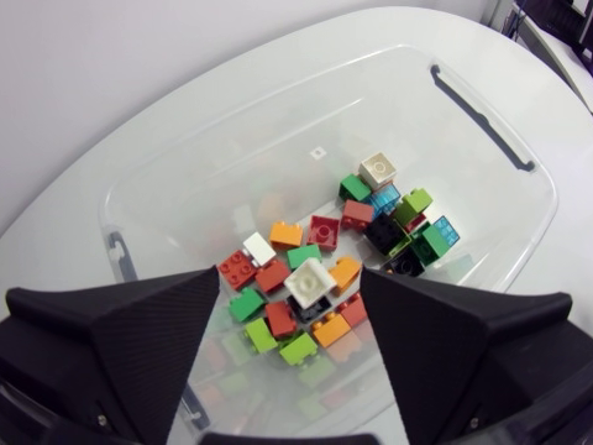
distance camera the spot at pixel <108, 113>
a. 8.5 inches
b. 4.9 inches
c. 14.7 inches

c

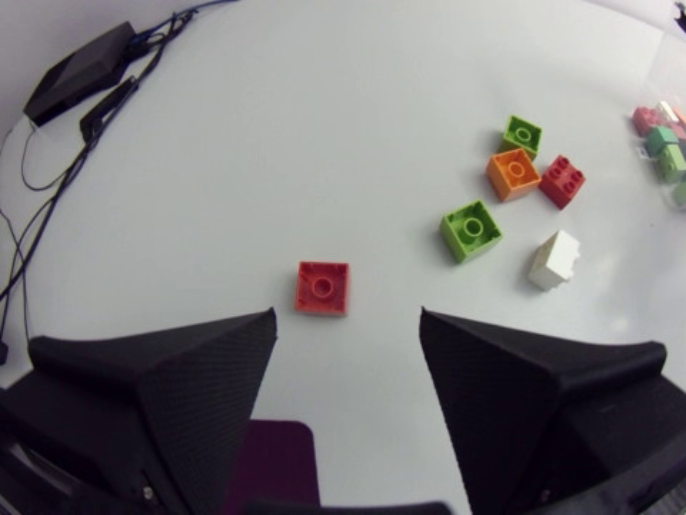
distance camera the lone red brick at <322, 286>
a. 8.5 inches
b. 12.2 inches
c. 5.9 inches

a

